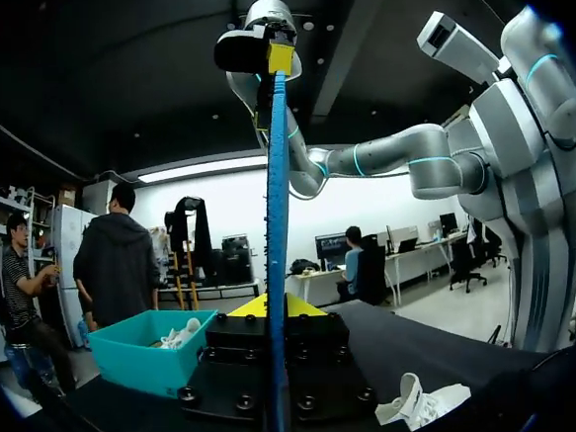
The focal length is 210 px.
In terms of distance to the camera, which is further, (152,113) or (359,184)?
(359,184)

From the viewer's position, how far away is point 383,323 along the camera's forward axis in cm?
62.1

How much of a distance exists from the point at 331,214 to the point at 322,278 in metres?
1.054

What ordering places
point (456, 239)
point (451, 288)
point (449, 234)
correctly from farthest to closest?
point (449, 234) → point (456, 239) → point (451, 288)

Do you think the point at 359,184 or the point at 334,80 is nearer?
the point at 334,80

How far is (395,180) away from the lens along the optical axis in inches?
143.33

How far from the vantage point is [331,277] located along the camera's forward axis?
3063 mm

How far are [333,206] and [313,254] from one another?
86.8 centimetres

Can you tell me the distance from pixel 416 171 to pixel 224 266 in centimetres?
266.6

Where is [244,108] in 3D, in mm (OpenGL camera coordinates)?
(-665, 1687, -2908)

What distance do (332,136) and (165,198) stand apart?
3.068m

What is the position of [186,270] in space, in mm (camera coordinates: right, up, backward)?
(-1350, -731, -2485)

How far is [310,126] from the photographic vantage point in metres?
3.173

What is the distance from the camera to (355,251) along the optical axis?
2152mm

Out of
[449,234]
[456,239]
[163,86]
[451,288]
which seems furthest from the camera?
[449,234]

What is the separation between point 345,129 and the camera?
3294 mm

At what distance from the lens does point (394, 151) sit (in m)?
0.458

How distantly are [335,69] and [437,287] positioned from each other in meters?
3.563

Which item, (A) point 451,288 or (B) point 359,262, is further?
(A) point 451,288

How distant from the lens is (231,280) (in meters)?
2.648

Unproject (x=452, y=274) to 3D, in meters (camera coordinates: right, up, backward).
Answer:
(3.156, -1.111, -2.967)

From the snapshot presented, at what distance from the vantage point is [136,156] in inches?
112.41

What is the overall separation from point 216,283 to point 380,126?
150.11 inches
